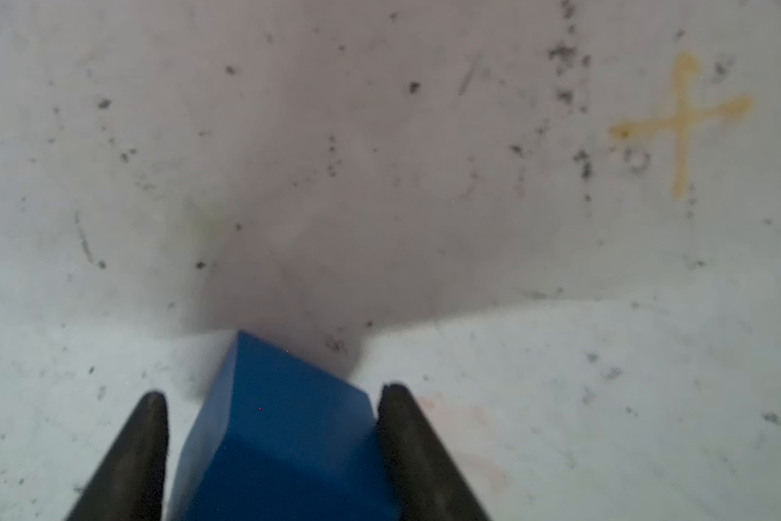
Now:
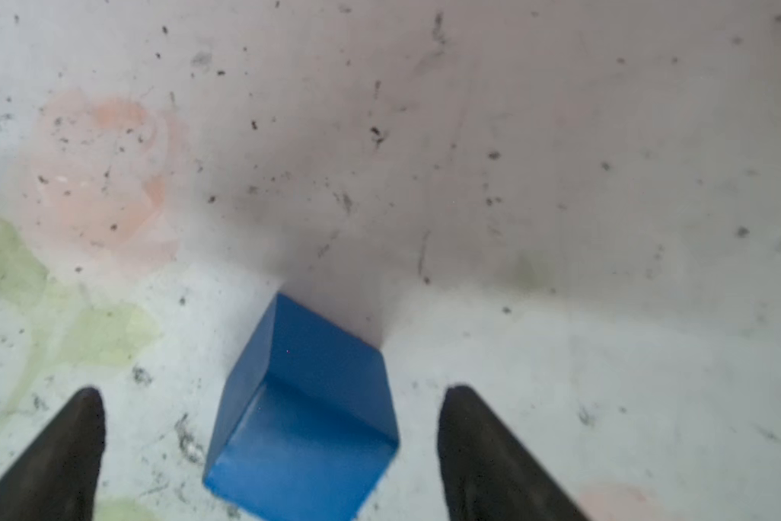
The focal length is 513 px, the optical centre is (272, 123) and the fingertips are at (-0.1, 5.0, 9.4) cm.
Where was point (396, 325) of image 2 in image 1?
[96, 322]
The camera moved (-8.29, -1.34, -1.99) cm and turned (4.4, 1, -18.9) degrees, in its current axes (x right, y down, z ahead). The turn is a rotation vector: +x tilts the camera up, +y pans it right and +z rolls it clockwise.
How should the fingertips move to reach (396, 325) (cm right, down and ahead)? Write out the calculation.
Same point in image 1: (96, 322)
Lens distortion: small
With the camera's turn undone = (96, 322) rotated by (-4.4, -1, 18.9) degrees = (17, 297)
Parallax in x = 17 − 396 = -379 px
Pixels from centre = 17 − 272 = -255 px
Depth = (focal length × move right − pixels from centre × move ahead) ÷ parallax = (513 × (-8.29) − (-255) × (-1.99)) ÷ (-379) = (-4252.77 − 507.45) ÷ (-379) = -4760.22 ÷ (-379) = 12.6 cm
Right of the camera ≈ 3.1 cm
Down from the camera ≈ 4.6 cm
From the fingertips = (right, down, depth) − fingertips = (3.1, 4.6, 12.6) − (-0.1, 5.0, 9.4) = (3.2, -0.4, 3.2) cm
Between the fingers? no
